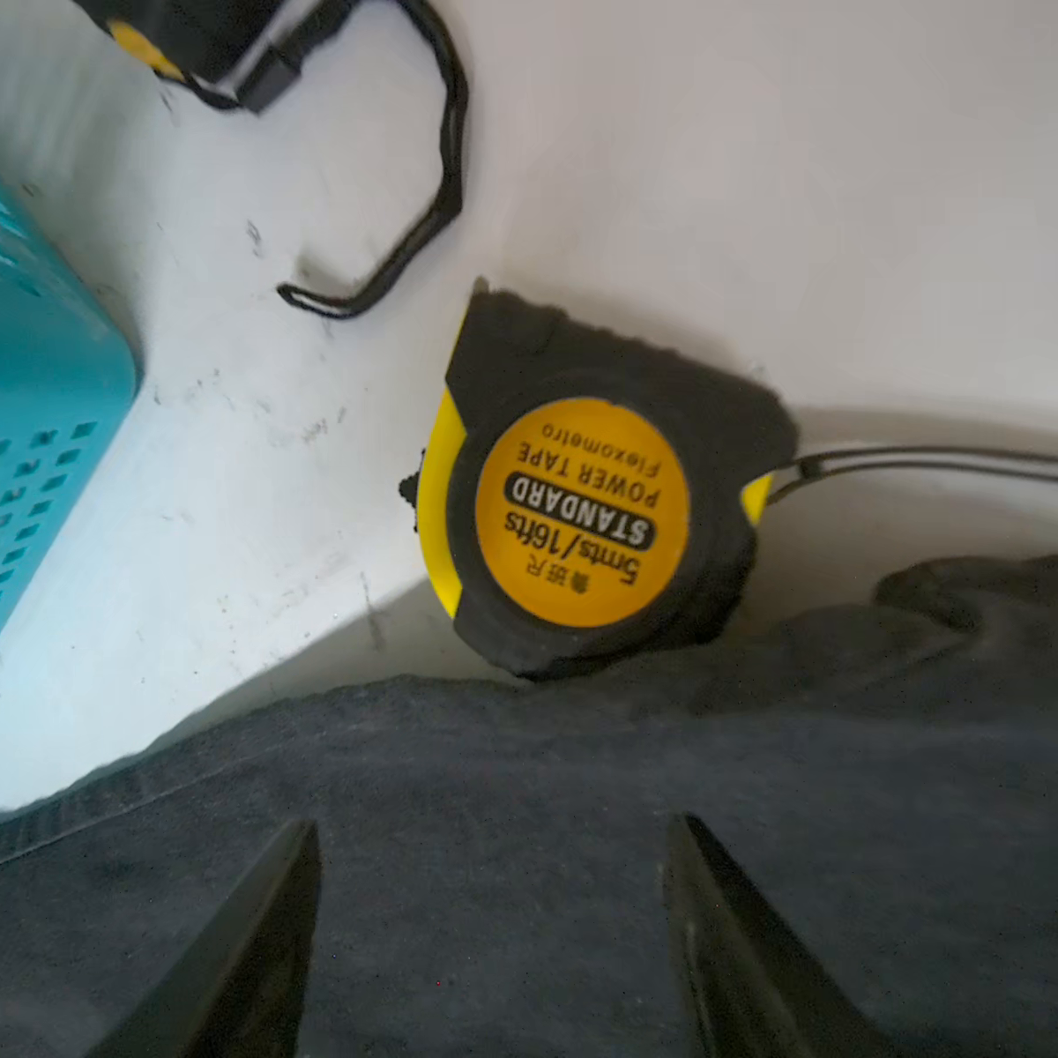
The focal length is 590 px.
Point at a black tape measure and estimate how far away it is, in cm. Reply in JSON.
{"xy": [602, 460], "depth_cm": 11.1}
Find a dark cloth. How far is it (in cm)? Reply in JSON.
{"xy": [995, 769], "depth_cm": 12.3}
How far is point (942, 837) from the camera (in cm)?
13.0
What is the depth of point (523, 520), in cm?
11.6
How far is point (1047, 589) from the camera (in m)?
0.12
